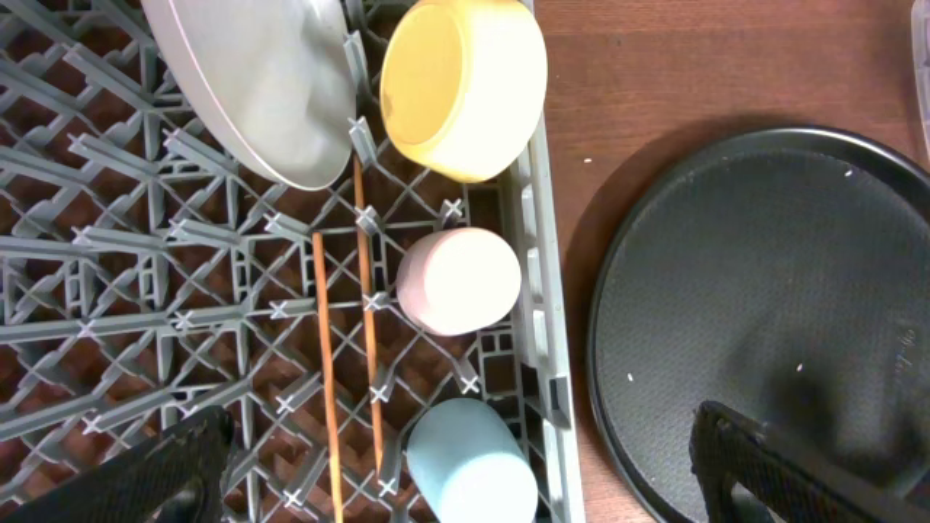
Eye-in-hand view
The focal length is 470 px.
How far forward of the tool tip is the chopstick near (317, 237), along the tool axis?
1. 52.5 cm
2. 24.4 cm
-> 2
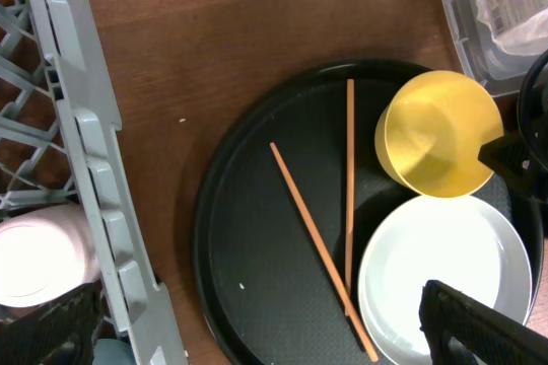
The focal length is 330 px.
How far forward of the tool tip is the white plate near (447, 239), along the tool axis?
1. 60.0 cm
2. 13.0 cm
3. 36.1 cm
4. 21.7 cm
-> 4
